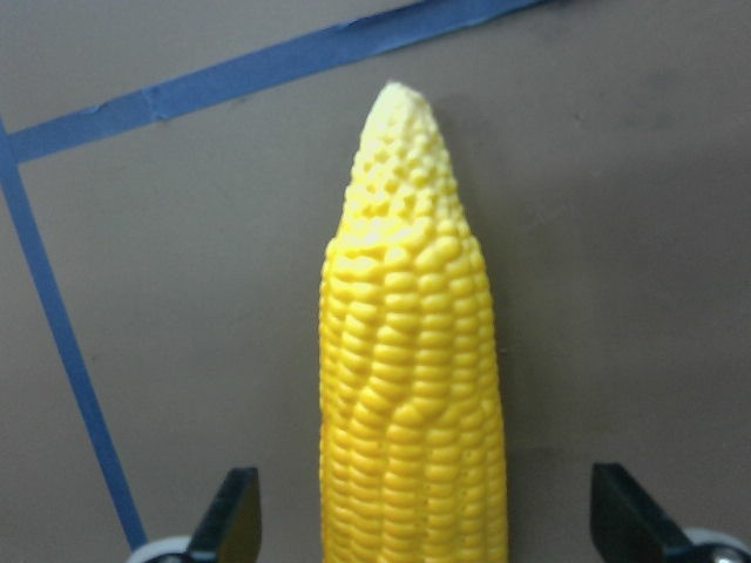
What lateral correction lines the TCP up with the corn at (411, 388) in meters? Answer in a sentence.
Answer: Measured left/right from the fingertips, the corn sits 0.005 m to the left.
